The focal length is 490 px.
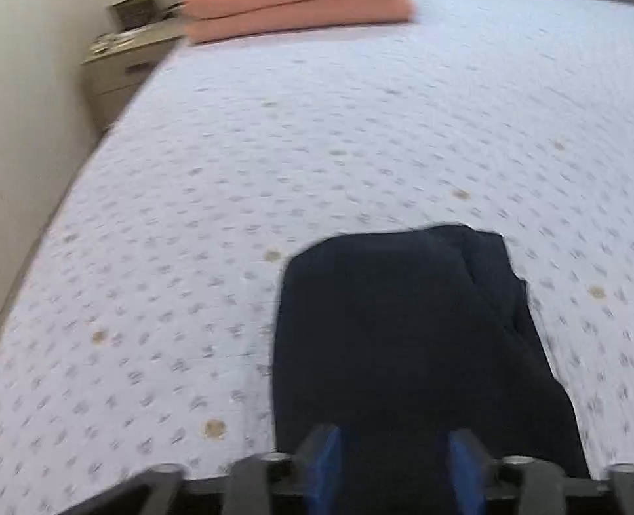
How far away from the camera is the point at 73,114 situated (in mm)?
1670

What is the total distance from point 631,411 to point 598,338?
92mm

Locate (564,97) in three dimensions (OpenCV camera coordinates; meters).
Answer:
(0.472, -0.332, 0.847)

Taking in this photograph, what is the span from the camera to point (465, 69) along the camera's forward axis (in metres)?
0.943

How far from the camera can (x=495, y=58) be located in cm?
98.4

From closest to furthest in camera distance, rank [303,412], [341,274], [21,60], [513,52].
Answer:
[303,412] → [341,274] → [513,52] → [21,60]

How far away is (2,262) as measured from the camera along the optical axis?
1274 mm

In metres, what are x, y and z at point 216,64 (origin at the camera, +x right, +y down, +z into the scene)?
(-0.244, -0.450, 1.068)

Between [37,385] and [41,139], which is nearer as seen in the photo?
[37,385]

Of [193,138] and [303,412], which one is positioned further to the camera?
[193,138]

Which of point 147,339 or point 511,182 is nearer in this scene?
point 147,339

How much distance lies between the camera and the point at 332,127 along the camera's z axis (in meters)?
0.800

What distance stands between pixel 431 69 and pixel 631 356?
71.9cm

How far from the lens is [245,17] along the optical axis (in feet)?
3.900

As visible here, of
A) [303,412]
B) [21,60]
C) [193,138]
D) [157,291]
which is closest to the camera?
[303,412]

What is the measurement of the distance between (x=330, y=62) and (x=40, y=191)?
1101mm

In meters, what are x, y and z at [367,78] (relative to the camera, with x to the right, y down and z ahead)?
(0.090, -0.358, 0.927)

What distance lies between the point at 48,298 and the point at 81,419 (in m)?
0.204

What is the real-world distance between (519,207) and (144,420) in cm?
53.0

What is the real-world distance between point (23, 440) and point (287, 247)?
1.288ft

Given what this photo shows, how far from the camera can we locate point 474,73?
924mm

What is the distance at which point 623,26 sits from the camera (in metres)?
1.222

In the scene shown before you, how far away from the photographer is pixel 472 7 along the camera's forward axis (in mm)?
1272
